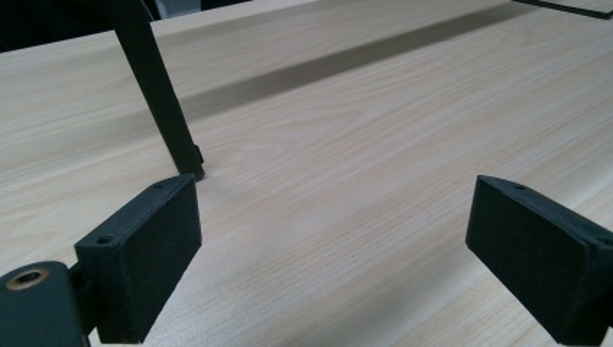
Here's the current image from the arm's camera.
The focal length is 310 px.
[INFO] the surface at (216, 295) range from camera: 14.7 cm
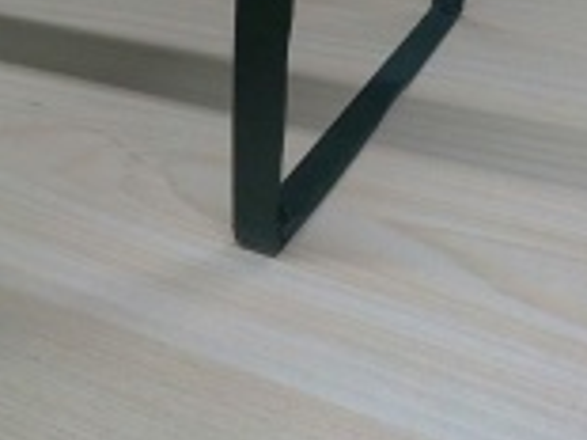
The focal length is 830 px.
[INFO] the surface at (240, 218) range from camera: 13.7 cm
